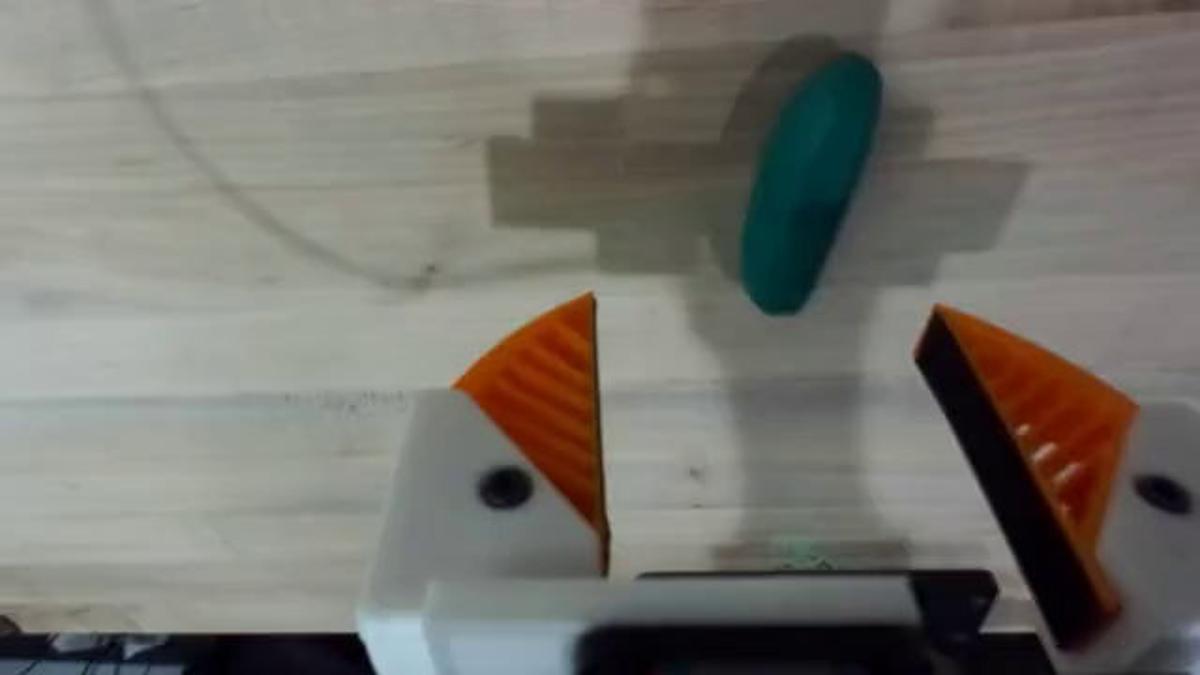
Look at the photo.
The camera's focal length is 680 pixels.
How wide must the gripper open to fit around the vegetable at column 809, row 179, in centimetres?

Around 3.0 centimetres.

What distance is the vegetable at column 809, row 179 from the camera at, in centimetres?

Around 20.3 centimetres.

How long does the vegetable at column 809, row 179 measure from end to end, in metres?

Around 0.080 metres.

